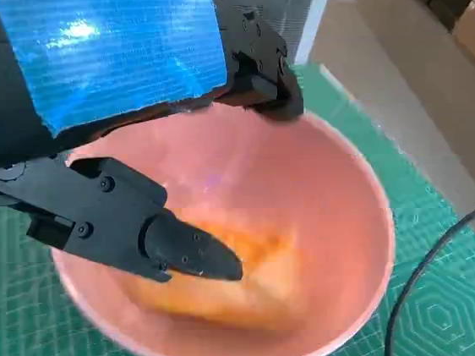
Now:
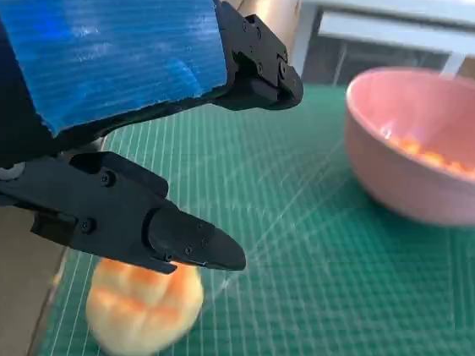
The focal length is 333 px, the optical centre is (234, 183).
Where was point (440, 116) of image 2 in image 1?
[255, 142]
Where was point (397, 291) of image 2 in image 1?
out of view
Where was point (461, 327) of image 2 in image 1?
out of view
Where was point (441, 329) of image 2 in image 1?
out of view
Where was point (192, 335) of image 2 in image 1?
out of view
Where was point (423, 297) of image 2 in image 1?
out of view
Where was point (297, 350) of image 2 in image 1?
out of view
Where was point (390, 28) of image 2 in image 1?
out of view
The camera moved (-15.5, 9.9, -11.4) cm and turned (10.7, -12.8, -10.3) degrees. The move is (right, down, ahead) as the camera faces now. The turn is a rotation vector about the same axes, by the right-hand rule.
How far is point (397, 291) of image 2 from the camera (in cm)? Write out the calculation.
In image 1: out of view, so can't triangulate
Depth by eye ≈ 27.2 cm
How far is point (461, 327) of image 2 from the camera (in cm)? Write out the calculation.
In image 1: out of view, so can't triangulate
Depth by eye ≈ 25.2 cm
